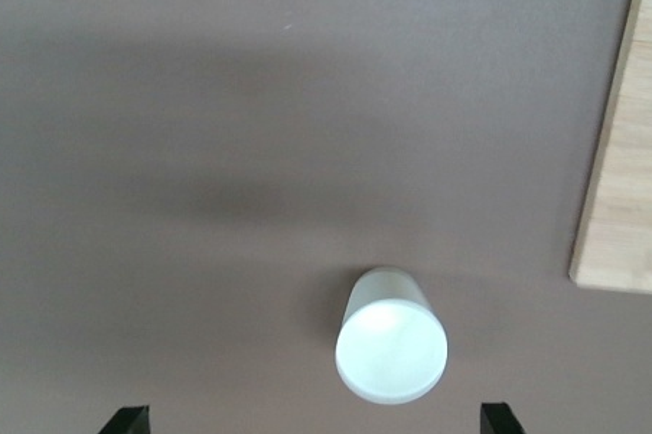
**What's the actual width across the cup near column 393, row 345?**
7.2 cm.

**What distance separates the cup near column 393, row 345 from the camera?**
37.5 cm.

